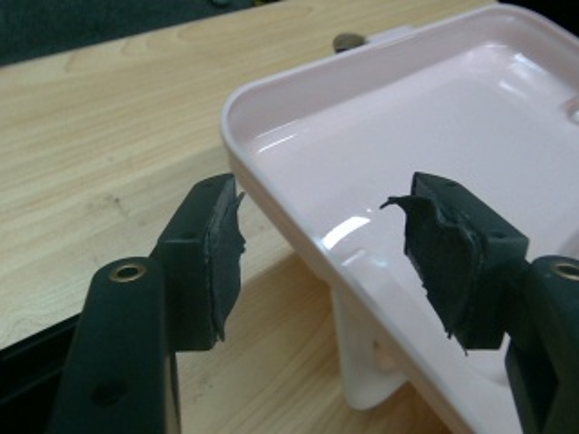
Estimate the distance from the camera to the spot at pixel x=364, y=76. I need it in cm. Reply in plain English.
=> The scene depth at the spot at pixel x=364, y=76 is 18.7 cm.
The lid at x=473, y=116 — depth? I need it in cm. Reply in plain English.
=> The depth of the lid at x=473, y=116 is 20.2 cm.
i need the depth for the spot at pixel x=225, y=20
I need it in cm. Reply in plain English.
=> Measured from the camera, the spot at pixel x=225, y=20 is 34.1 cm away.
